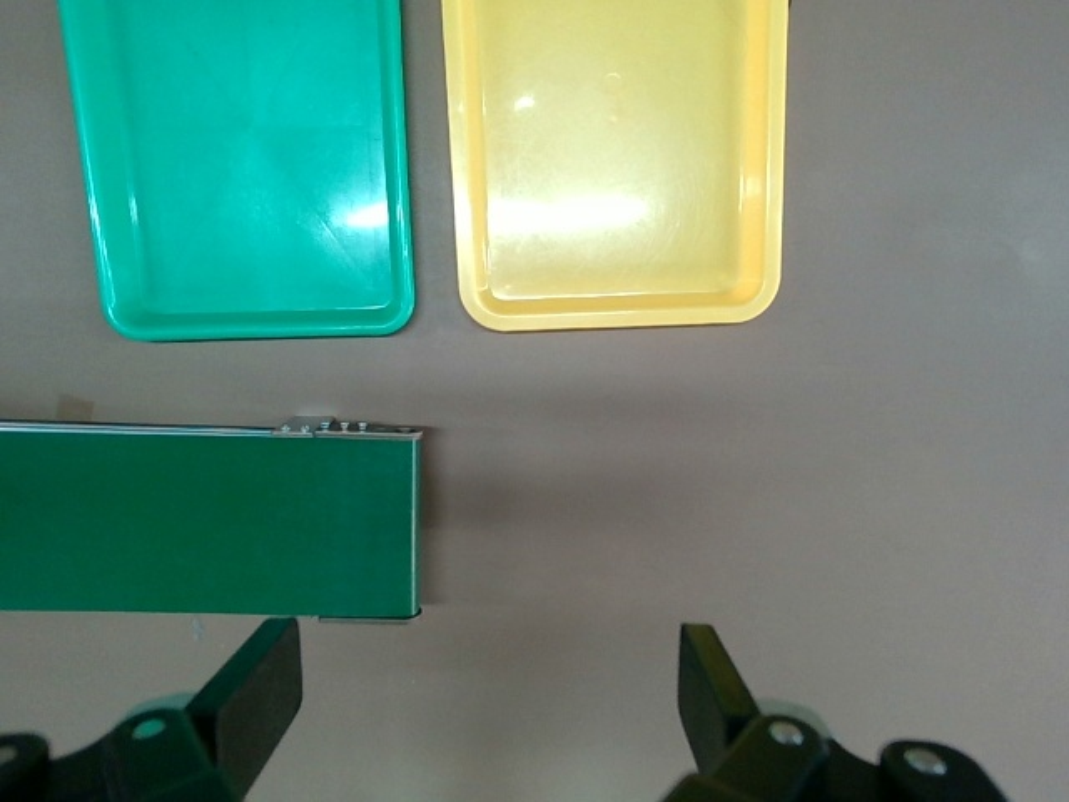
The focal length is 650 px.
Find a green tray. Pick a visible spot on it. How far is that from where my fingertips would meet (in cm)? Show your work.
Where the fingertips would meet: pixel (496, 639), depth ≈ 16.4 cm
Green tray: pixel (243, 121), depth ≈ 51.9 cm
Ahead = object depth - fingertip depth = 51.9 - 16.4 = 35.5 cm
Right of the fingertips ≈ -22.9 cm
Down from the fingertips ≈ -28.9 cm
Distance = √(ahead² + right² + down²) = √(35.5² + (-22.9)² + (-28.9)²) = 51.2 cm
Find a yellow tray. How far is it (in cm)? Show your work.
Pixel: (618, 124)
Edge pixels: (453, 165), (780, 165)
Apparent span = 780 - 453 = 327 px
Real span ≈ 26.3 cm
Depth = focal length × real span / apparent span = 650 × 26.3 / 327 = 52.3 cm
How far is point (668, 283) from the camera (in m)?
0.556
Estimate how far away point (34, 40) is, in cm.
50.3
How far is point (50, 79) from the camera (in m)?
0.509
